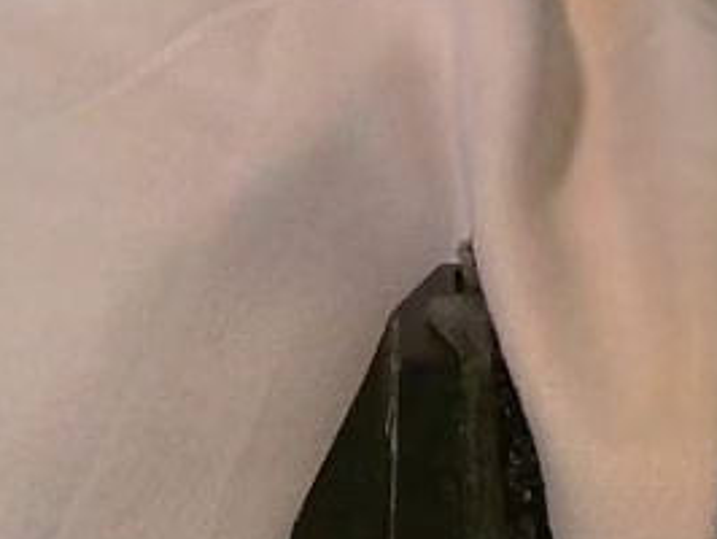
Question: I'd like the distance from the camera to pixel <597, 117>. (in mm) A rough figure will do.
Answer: About 106 millimetres.

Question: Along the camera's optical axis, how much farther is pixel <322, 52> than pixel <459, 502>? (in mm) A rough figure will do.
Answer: About 49 millimetres.

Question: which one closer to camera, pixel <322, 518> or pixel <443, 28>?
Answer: Pixel <322, 518>.

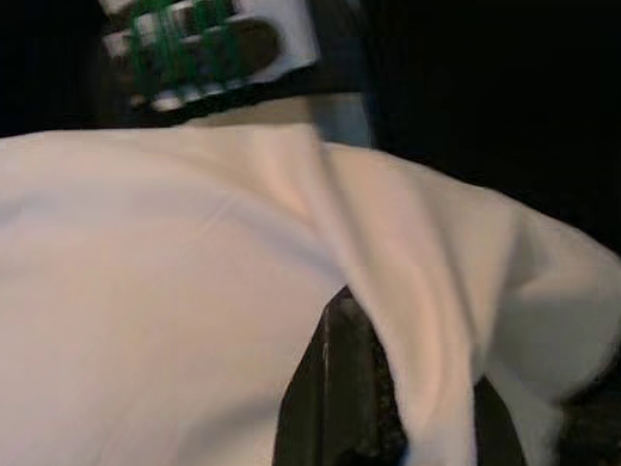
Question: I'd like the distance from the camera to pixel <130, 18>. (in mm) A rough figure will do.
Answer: About 571 millimetres.

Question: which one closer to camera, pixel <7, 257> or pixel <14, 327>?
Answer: Pixel <14, 327>.

